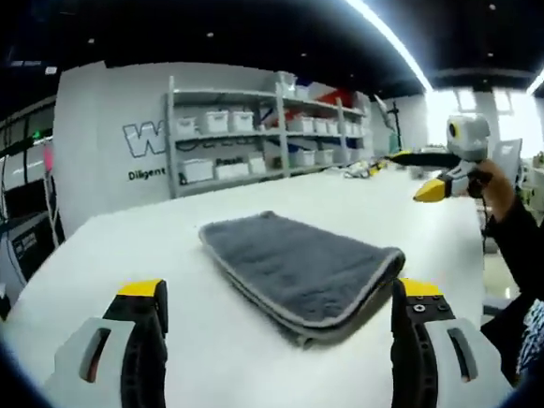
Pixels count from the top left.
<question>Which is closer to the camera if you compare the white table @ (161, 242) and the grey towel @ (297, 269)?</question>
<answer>grey towel</answer>
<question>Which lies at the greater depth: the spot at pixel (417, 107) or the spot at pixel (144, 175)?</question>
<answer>spot at pixel (417, 107)</answer>
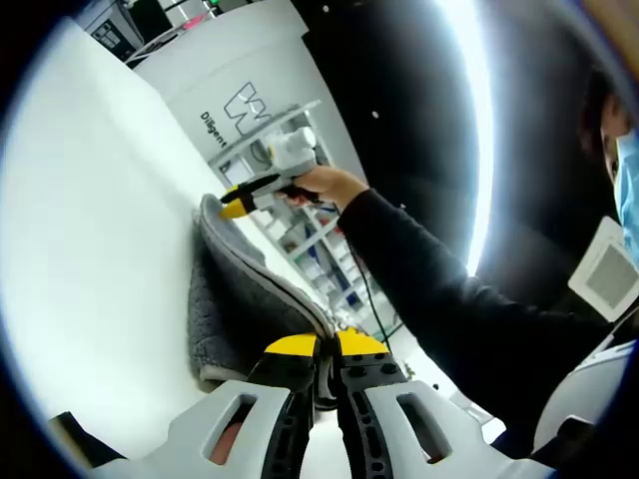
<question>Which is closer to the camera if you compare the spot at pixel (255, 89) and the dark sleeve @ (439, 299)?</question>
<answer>dark sleeve @ (439, 299)</answer>
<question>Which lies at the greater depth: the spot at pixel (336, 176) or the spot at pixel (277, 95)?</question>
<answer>spot at pixel (277, 95)</answer>
